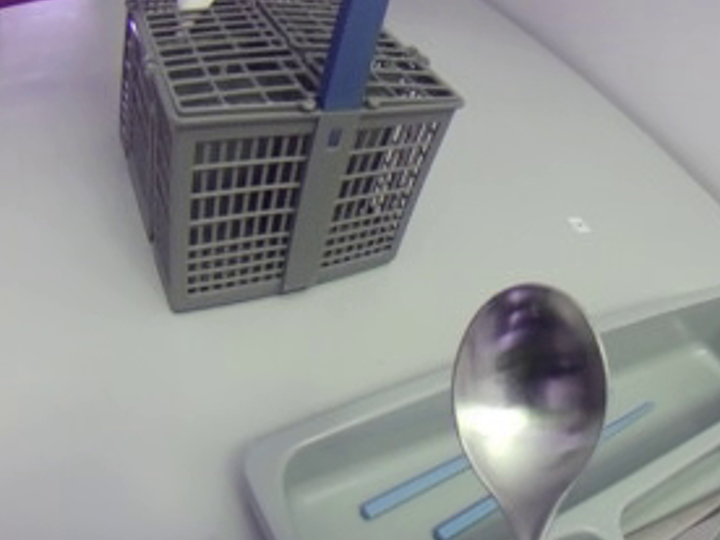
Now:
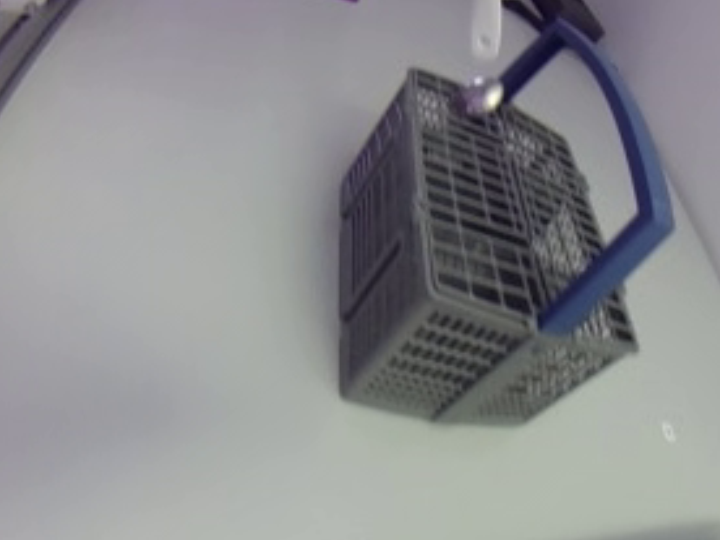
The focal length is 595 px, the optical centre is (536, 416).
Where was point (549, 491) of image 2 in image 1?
[439, 306]
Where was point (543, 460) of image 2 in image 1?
[424, 278]
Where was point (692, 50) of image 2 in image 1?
out of view
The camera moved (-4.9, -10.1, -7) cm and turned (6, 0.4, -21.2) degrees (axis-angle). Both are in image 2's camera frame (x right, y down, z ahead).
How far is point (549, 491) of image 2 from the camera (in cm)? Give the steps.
Same point in image 1: (439, 306)
Lens distortion: small
Without the rotation = (439, 306) rotated by (-6, -0.4, 21.2) degrees = (471, 340)
Disparity in y = 340 - 491 = -151 px
Pixels from centre = 340 - 416 = -76 px
Depth = (focal length * move down - pixels from centre * move ahead) / disparity = (595 * (-10.1) - (-76) * (-7)) / (-151) = (-6009.5 - 532) / (-151) = -6541.5 / (-151) = 43.3 cm
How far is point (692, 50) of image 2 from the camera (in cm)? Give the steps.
Same point in image 1: out of view, so can't triangulate
Depth ≈ 89.9 cm
